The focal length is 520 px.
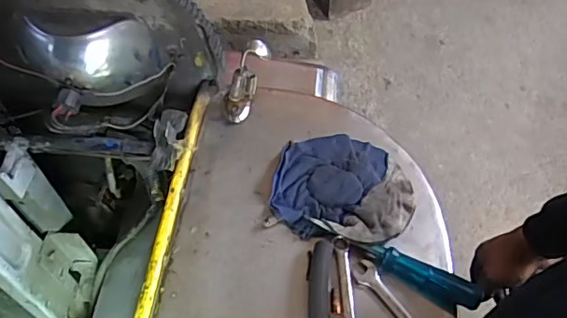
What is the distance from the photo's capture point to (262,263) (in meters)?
0.57

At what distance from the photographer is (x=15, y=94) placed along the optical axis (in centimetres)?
80.0

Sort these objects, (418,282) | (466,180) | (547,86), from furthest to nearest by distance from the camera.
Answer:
(547,86) → (466,180) → (418,282)

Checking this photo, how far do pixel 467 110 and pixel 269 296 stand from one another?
4.628 feet

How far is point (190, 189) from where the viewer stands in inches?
24.71

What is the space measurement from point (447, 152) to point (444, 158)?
0.03 meters

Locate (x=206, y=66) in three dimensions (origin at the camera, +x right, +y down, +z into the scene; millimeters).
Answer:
(-104, -125, 709)

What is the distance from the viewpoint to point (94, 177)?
989 millimetres

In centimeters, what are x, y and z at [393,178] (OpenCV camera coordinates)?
(13.4, 2.3, 62.9)

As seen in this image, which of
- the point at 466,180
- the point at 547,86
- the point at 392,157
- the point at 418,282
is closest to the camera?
the point at 418,282

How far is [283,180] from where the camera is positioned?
2.030ft

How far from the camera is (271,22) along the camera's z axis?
1.86 m

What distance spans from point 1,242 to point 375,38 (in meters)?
1.58

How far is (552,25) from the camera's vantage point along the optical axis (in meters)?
1.96

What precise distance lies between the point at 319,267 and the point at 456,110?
1359 millimetres

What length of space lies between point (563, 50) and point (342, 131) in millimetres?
1609

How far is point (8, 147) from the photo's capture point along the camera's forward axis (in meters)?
0.68

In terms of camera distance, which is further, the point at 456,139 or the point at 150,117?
the point at 456,139

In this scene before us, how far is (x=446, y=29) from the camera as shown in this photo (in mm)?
1990

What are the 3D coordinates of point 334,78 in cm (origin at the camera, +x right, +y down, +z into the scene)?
(11.6, -18.3, 117.1)

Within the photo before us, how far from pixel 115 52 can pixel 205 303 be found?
13.18 inches

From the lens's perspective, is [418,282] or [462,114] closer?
[418,282]
